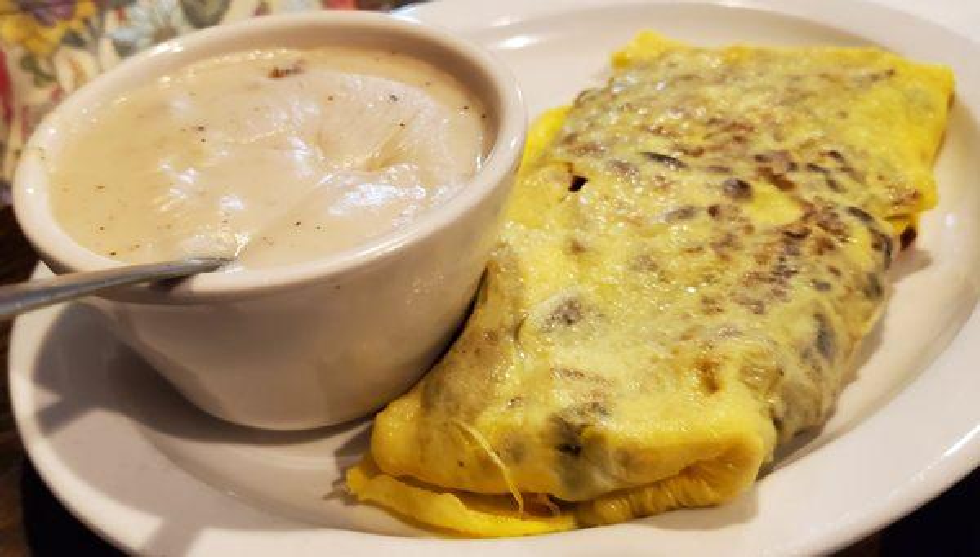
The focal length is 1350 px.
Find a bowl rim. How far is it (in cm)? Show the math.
Pixel: (296, 271)
Edges: (17, 203), (521, 115)
Size in pixels = √((521 − 17)² + (203 − 115)²) = 512 px
True size ≈ 10.4 cm
Depth = focal length × true size ÷ size in pixels = 1350 × 10.4 ÷ 512 = 27.4 cm
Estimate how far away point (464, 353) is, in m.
0.29
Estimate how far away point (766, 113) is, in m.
0.35
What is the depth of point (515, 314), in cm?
29.5
